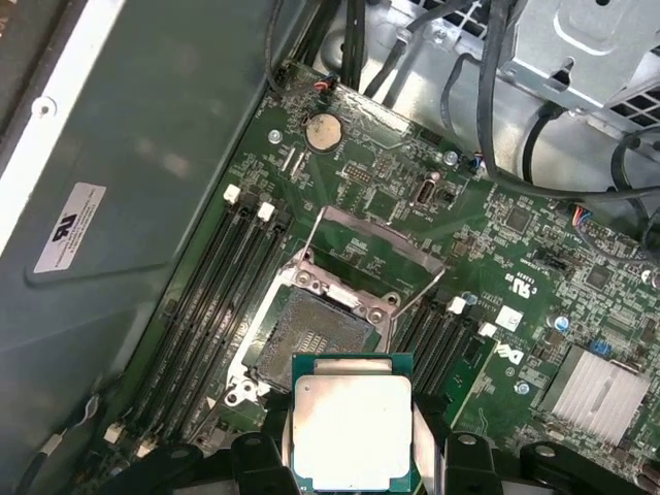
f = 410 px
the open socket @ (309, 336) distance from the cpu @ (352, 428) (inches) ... 3.6
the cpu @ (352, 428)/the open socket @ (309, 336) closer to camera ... cpu
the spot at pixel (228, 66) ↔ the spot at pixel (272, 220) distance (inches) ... 3.3
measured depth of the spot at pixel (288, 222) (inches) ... 8.8
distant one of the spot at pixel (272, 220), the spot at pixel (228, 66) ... spot at pixel (272, 220)
